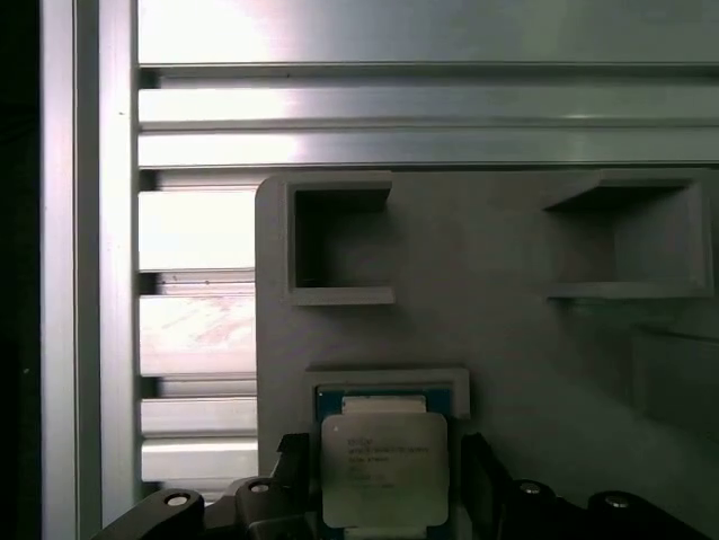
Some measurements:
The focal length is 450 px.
- Is distance camera to the grey fixture at pixel column 507, row 336 smaller than 8.1 cm? Answer in JSON.
- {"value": false}
- How far into the scene is the spot at column 55, row 392, counting from the camera? In centimetres, please. Answer in JSON.
- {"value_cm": 17}
- distance from camera to the spot at column 676, row 460? In centimetres, please. Answer in JSON.
- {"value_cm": 17}
- Say the depth of the spot at column 38, row 29. In centimetres, please. Answer in JSON.
- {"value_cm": 18}
